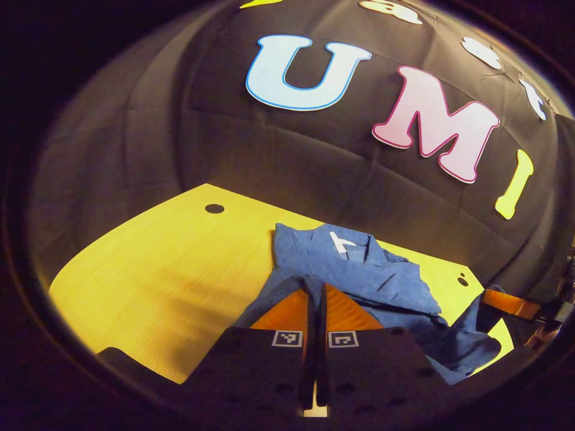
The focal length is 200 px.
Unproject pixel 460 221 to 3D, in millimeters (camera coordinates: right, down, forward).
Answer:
(556, 16, 435)

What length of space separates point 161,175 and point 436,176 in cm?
96.1

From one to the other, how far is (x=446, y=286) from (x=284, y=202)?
1.981 ft

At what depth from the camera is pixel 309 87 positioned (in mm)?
392

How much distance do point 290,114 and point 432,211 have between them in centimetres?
52.2

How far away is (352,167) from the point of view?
47.7 cm

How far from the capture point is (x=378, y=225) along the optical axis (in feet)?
1.783

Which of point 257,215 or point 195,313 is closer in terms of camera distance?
point 195,313

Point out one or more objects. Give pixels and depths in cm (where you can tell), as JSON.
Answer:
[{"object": "blue shirt", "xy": [365, 269]}, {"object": "yellow wooden tabletop", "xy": [173, 269], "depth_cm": 28.5}]

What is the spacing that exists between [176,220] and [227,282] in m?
0.240

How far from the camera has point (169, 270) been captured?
27.9 cm

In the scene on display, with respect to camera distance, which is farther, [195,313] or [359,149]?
[359,149]

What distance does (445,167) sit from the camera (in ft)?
1.247

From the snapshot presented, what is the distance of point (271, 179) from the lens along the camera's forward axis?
560 mm

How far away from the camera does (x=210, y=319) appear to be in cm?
22.2

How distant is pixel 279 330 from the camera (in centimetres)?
7.6

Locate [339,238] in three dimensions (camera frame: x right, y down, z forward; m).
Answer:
(0.142, 0.071, 0.502)

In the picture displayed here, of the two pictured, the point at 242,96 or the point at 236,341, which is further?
the point at 242,96
